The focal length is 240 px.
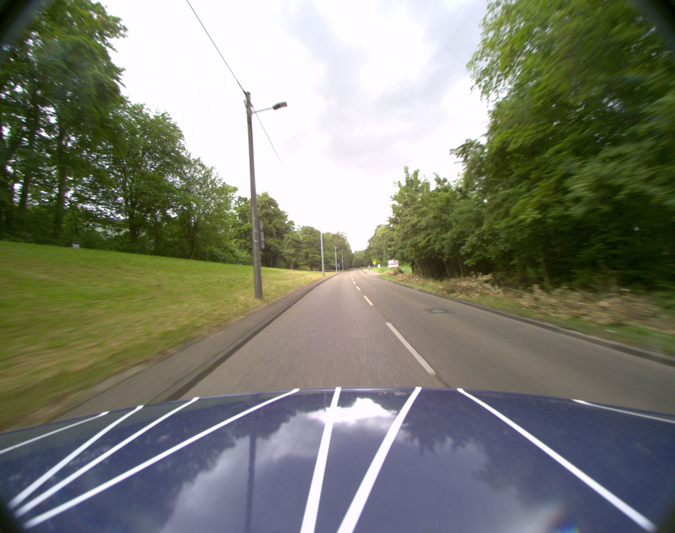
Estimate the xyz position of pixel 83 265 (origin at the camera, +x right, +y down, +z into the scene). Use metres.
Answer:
(-9.74, -0.15, 9.03)

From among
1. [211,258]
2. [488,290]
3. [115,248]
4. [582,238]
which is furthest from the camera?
[211,258]

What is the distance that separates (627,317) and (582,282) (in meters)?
3.57

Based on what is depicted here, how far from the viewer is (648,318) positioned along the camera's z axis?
472 cm

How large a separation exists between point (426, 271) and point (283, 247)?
37750 millimetres

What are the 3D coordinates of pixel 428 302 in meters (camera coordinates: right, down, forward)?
(3.95, 1.44, 10.44)

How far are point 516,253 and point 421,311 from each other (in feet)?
21.6

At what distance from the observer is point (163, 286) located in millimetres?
9475

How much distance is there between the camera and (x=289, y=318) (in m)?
7.97

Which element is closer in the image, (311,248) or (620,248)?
(620,248)

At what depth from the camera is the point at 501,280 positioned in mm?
11853

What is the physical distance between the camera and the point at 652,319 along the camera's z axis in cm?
476

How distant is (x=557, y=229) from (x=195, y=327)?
1090cm

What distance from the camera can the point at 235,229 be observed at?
48.1m

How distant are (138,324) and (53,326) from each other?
128cm

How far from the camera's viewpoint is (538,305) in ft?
20.5

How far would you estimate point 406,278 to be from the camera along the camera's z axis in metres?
19.3

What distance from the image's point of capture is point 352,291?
15.4 metres

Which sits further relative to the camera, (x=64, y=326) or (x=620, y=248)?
(x=620, y=248)

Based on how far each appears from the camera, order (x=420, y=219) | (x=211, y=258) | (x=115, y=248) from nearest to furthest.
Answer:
(x=420, y=219) → (x=115, y=248) → (x=211, y=258)

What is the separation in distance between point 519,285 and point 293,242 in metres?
44.2

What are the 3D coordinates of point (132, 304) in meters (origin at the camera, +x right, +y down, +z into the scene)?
(-6.06, 1.03, 6.97)

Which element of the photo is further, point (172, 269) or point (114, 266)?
point (172, 269)
